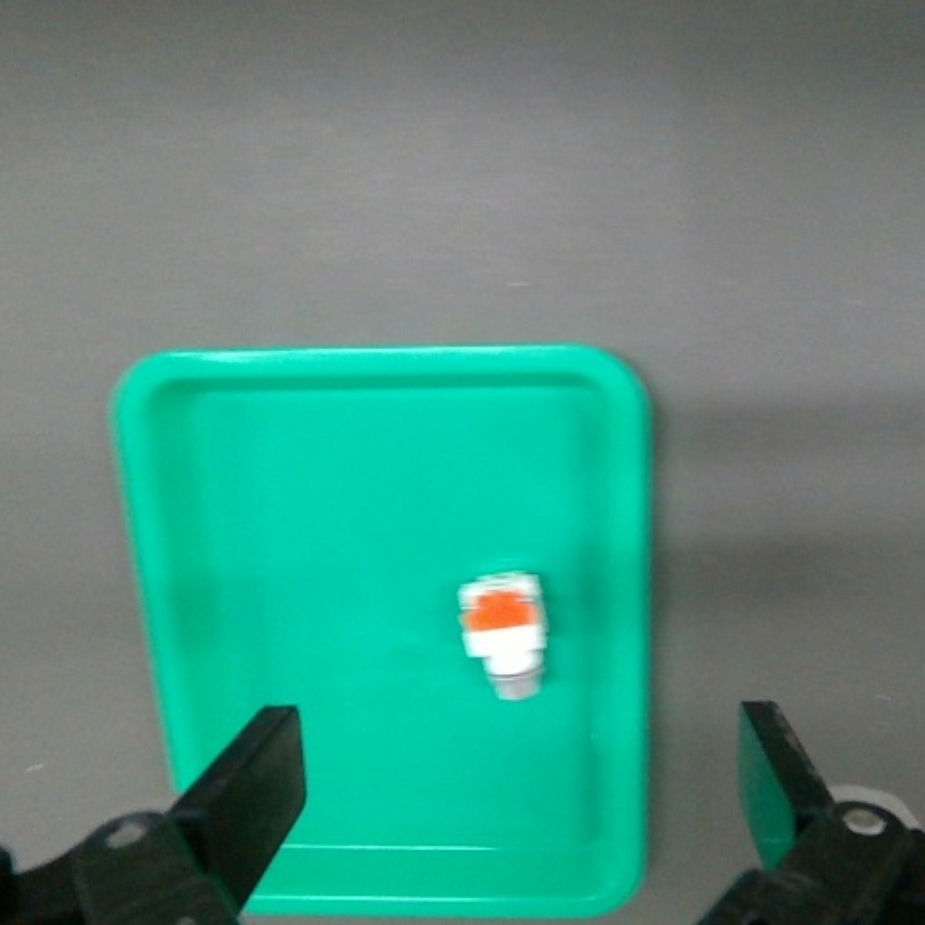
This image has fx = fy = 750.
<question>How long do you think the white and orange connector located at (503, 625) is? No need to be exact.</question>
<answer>approximately 7 centimetres</answer>
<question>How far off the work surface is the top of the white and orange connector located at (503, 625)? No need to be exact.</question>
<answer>approximately 3 centimetres</answer>
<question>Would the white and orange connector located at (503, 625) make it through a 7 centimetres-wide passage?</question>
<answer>yes</answer>
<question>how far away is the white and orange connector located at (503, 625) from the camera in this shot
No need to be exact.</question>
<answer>approximately 39 centimetres</answer>
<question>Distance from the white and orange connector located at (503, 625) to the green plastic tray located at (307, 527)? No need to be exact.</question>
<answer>approximately 12 centimetres</answer>
